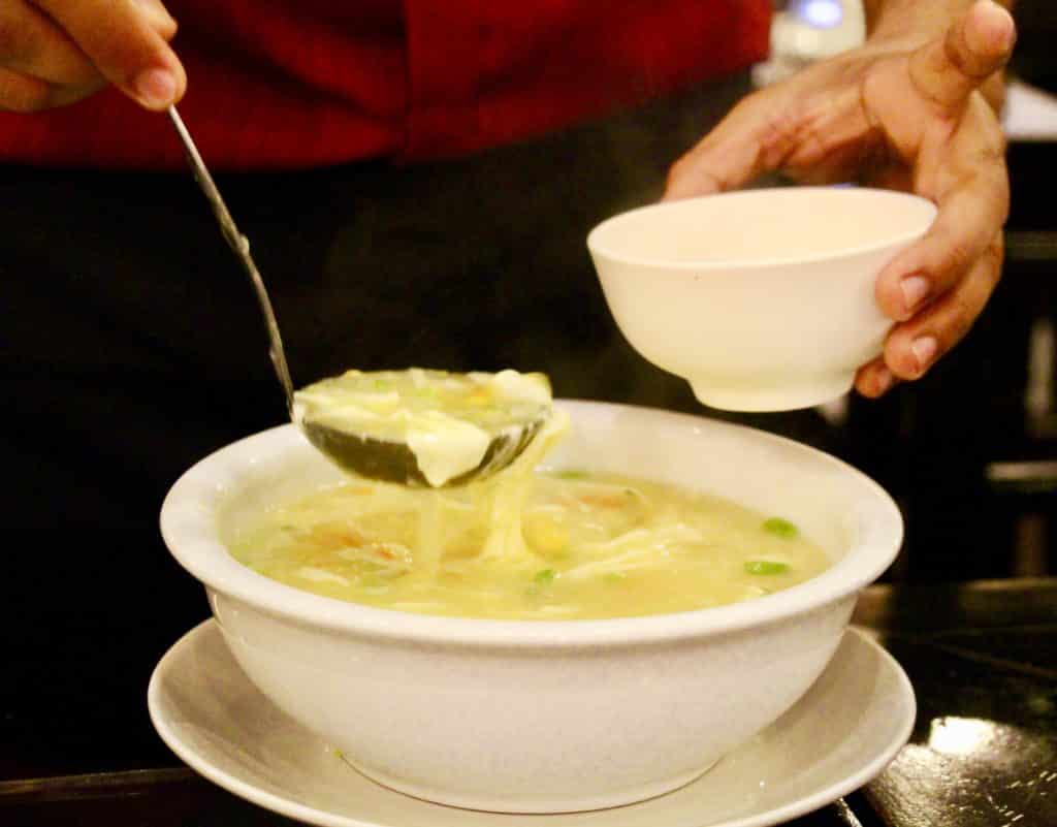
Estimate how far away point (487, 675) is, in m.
0.699
